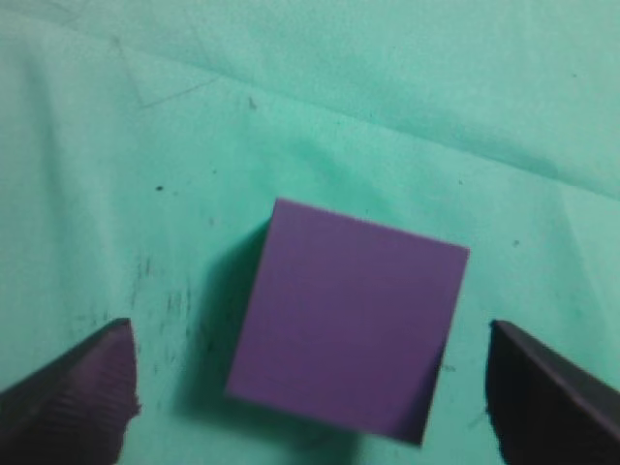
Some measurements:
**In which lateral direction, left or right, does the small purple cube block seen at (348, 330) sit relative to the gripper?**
From what I can see, right.

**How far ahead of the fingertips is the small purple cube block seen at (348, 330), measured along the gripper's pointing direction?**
It's 9 mm.

